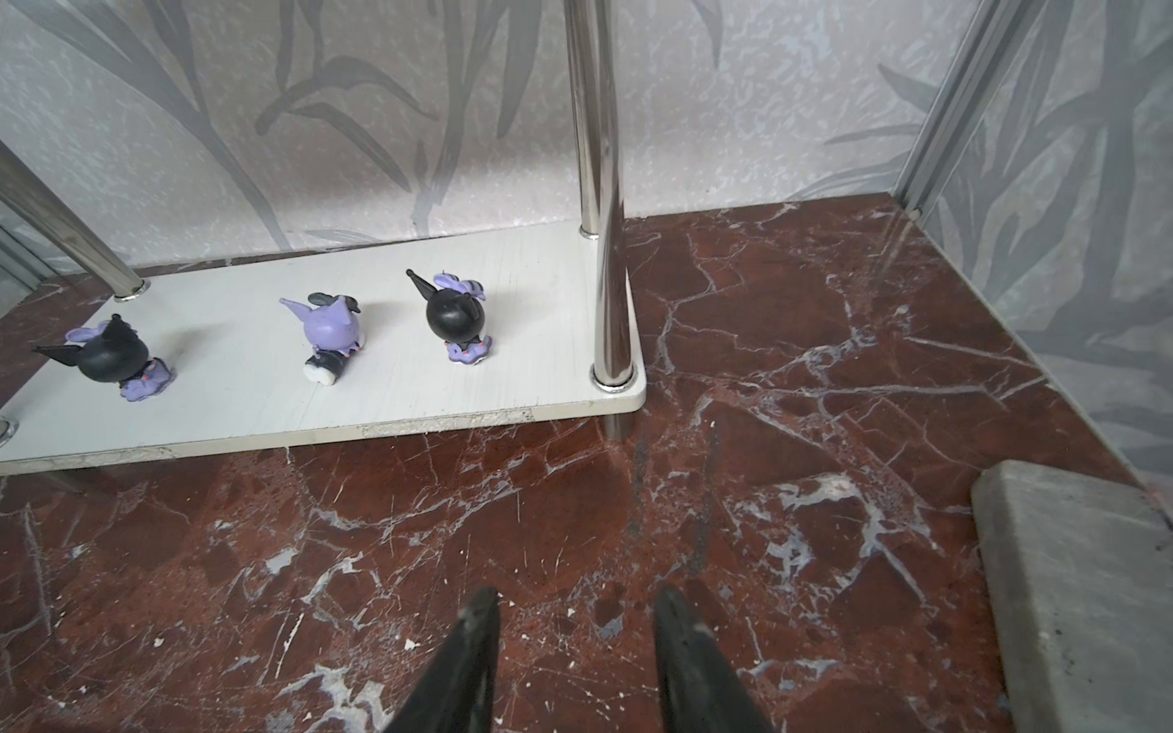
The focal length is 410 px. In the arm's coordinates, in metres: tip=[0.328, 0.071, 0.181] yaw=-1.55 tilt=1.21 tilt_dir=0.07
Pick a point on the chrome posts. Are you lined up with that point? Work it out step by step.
Chrome posts: at (603, 190)
Spot straight below the gripper: (617, 702)
Error right in the image ≈ 0.014 m (as if seen from straight overhead; perspective puts the point's pixel left of the landing spot)
Error up in the image ≈ 0.141 m
Image right, in the arm's axes = (cos(yaw), sin(yaw)) = (cos(-1.55), sin(-1.55)) = (0.021, -1.000)
Image up, in the arm's axes = (-sin(yaw), cos(yaw)) = (1.000, 0.021)
Move = error right × image right + error up × image up = 0.014 × (0.021, -1.000) + 0.141 × (1.000, 0.021) = (0.141, -0.011) m
Target = tip + move = (0.328, 0.071) + (0.141, -0.011) = (0.469, 0.060) m
Length of the move = √(0.141² + (-0.011)²) = 0.141 m
Lined up (within 0.02 m)? 0.141 ≥ 0.02, so no
